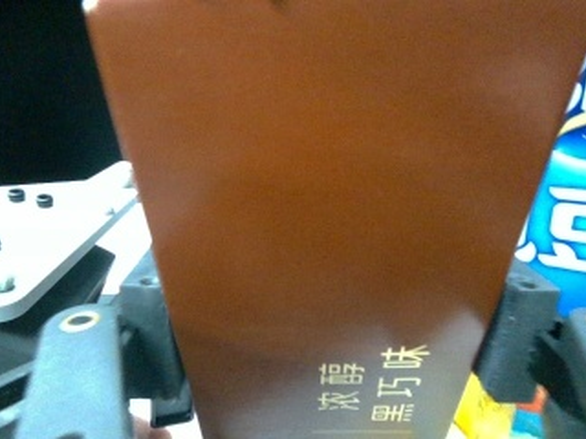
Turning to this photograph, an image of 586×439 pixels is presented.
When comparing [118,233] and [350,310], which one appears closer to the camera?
[350,310]

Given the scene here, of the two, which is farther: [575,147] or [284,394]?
[575,147]

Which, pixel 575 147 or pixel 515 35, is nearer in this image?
pixel 515 35

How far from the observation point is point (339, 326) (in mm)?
72

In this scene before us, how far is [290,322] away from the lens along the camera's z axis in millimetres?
71

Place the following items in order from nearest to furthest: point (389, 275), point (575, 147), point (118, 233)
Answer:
point (389, 275), point (575, 147), point (118, 233)

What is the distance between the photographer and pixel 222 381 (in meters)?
0.080

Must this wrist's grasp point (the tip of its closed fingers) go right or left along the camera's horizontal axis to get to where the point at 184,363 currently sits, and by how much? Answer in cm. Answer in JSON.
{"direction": "left", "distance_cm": 2.7}

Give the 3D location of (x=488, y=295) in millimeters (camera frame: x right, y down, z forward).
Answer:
(33, 13, 69)

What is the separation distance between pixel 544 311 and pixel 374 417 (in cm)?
4.2

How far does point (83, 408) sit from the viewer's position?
0.161 feet

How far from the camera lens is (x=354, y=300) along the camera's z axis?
0.068 metres

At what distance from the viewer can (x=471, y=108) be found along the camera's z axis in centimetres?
4.9

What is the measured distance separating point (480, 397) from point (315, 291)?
0.152 meters

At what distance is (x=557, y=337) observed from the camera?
0.074m

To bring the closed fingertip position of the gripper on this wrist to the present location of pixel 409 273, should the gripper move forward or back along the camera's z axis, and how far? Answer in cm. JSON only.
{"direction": "back", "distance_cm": 4.8}

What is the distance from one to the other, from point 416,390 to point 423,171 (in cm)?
5.2

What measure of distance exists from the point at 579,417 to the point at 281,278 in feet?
0.169

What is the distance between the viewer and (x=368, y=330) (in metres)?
0.072

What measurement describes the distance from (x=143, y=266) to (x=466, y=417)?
172 mm

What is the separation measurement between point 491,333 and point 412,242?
0.031 meters

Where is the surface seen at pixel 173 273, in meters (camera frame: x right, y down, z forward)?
(-0.019, 0.009, 0.063)

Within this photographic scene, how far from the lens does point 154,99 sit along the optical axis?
0.048 meters

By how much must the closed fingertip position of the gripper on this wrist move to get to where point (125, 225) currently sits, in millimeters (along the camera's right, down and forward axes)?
(-235, 2, 425)

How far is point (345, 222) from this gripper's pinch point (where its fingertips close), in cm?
5.4

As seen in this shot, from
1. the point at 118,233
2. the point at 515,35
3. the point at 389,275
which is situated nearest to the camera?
the point at 515,35

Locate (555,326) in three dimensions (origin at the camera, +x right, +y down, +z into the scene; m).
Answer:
(0.049, 0.020, 0.076)
